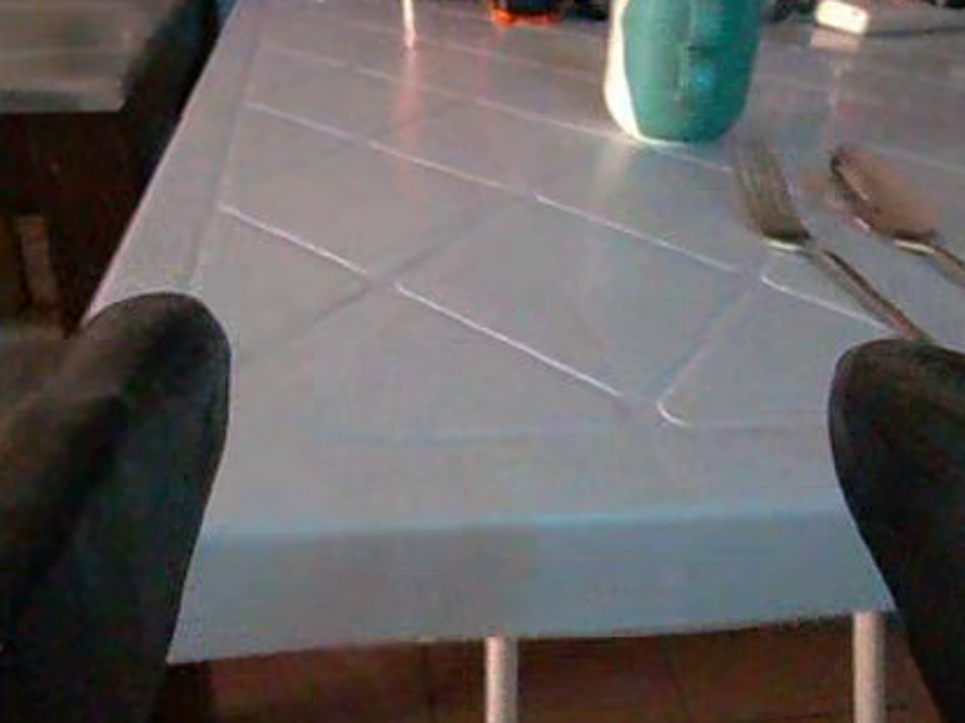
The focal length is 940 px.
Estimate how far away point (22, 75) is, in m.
0.570
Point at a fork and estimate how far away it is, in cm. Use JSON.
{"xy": [759, 175], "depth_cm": 44.5}
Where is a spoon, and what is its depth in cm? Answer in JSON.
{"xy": [884, 198], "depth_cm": 40.0}
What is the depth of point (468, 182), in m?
0.433
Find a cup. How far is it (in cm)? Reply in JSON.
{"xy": [687, 5], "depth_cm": 45.4}
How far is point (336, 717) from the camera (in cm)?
98.9
